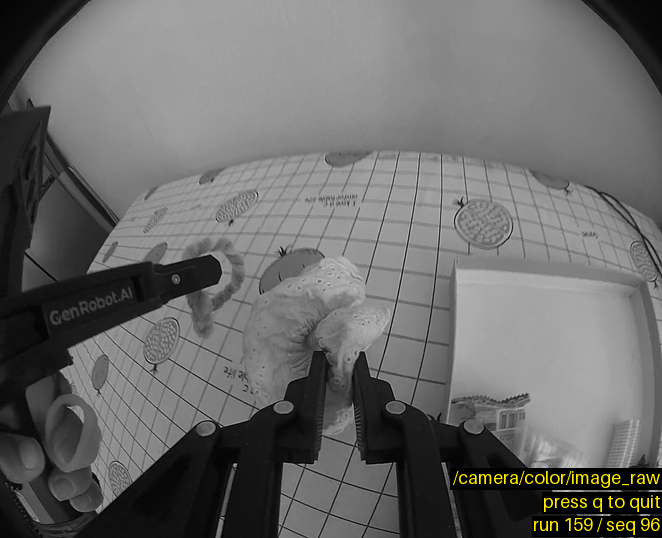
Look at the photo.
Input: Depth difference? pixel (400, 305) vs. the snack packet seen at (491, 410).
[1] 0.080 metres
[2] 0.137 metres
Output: [1]
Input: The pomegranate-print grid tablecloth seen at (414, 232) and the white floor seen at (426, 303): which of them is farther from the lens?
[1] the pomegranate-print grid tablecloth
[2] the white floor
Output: [1]
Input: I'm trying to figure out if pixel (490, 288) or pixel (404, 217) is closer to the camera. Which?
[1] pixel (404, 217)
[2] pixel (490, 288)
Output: [2]
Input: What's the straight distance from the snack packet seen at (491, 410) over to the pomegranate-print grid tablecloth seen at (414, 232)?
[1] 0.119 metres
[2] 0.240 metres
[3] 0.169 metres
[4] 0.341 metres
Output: [3]
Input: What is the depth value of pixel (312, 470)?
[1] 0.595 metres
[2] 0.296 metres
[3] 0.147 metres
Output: [3]
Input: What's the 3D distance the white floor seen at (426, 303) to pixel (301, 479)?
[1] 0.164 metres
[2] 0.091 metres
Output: [1]
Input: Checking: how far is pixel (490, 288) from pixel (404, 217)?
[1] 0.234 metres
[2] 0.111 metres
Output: [2]
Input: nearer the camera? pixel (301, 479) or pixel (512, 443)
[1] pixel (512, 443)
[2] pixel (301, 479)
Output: [1]
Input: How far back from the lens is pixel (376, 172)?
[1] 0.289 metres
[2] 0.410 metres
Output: [1]
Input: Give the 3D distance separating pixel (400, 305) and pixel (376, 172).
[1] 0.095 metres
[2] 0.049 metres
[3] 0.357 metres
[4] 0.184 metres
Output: [4]
